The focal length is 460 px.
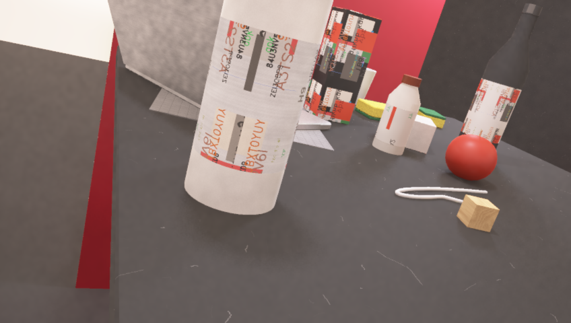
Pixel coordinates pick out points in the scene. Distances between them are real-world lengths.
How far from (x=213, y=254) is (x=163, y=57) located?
466mm

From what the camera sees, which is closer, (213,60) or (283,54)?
(283,54)

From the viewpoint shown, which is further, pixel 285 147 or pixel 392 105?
pixel 392 105

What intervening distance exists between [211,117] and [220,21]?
0.079 meters

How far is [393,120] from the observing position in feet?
2.472

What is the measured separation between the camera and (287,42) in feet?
1.177

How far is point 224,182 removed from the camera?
393mm

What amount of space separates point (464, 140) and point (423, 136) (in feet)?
0.398

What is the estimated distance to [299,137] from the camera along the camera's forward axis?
27.62 inches

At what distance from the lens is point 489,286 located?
40.2 cm

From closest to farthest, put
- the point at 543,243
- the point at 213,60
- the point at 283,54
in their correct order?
the point at 283,54
the point at 213,60
the point at 543,243

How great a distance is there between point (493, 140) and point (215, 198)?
693 millimetres

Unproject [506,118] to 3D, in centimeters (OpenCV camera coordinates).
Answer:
(42.8, -8.3, 89.7)

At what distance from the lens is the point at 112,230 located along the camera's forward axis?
1.173ft

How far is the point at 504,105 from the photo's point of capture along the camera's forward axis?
88.3 cm

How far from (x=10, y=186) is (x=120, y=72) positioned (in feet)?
5.112

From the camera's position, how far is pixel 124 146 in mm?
482

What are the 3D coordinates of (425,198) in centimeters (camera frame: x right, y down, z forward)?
(17.7, 4.7, 58.4)

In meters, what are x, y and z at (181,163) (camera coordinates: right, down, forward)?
(-0.107, 0.002, 0.478)

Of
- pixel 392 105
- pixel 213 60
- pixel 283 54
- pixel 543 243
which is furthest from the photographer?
pixel 392 105

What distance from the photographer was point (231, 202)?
15.69 inches

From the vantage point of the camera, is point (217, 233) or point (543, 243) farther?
point (543, 243)

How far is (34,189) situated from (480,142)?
1965 mm
